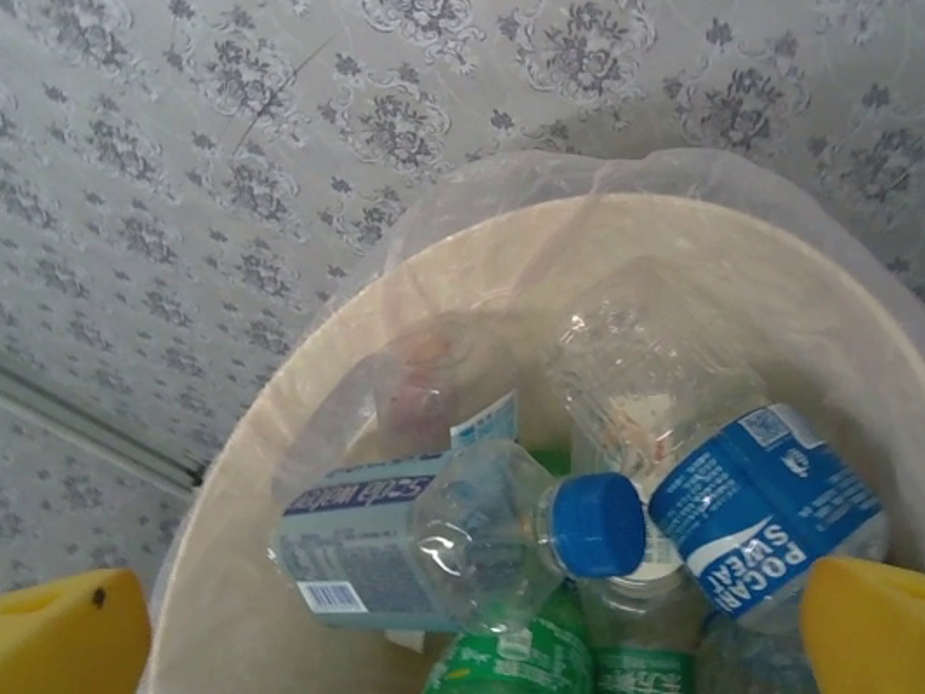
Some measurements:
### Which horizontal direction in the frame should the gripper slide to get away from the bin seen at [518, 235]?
left

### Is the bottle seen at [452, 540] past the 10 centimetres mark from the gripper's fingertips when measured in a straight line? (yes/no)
yes

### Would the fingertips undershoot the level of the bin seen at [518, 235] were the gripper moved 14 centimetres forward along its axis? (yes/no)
yes

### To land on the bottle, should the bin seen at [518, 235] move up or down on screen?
down

